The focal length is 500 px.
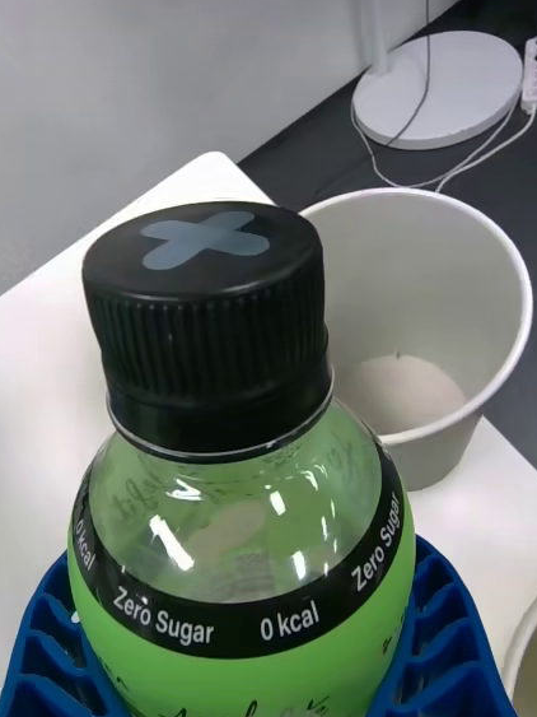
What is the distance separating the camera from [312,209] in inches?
15.80

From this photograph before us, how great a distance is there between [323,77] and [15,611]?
1979 millimetres

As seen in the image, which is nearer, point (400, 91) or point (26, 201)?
point (26, 201)

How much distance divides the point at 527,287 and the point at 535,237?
1286 millimetres

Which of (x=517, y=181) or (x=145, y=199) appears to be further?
(x=517, y=181)

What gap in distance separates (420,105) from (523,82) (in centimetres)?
33.1

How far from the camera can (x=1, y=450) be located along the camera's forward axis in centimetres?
67.5

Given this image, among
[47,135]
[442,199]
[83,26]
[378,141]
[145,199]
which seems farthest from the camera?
[378,141]

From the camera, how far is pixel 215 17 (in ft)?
5.02

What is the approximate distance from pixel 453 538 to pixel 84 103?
61.21 inches

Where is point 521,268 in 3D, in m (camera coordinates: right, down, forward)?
(0.161, -0.058, 0.323)

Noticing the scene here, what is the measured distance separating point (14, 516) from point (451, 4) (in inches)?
94.42

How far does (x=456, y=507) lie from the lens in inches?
18.91

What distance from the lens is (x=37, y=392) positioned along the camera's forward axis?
0.71 meters

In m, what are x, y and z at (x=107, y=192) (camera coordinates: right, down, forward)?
(-0.557, -0.572, 1.717)

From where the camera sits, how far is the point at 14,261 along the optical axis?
1.69m

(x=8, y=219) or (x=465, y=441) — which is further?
(x=8, y=219)

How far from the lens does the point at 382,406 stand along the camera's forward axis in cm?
55.5

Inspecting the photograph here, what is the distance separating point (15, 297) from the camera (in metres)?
0.83

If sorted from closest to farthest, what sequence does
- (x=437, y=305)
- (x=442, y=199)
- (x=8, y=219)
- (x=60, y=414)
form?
(x=442, y=199), (x=437, y=305), (x=60, y=414), (x=8, y=219)

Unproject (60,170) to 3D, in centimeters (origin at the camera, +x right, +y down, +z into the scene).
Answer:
(-66.2, -60.0, 157.2)

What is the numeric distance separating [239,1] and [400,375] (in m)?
1.51

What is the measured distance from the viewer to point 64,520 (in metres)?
0.60
